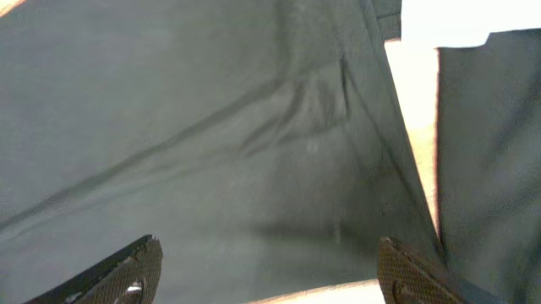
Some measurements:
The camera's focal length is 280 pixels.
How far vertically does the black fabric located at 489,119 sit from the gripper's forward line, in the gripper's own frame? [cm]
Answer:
From the hand camera's perspective, the black fabric located at 489,119 is offset from the gripper centerline by 2.4 cm up.
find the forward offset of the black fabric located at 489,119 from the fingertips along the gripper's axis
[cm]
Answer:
For the fingertips to be even with the black fabric located at 489,119, the arm must advance 7.5 cm.
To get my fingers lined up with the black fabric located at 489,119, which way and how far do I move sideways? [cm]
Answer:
The sideways correction needed to align the end effector with the black fabric located at 489,119 is 12.3 cm right.
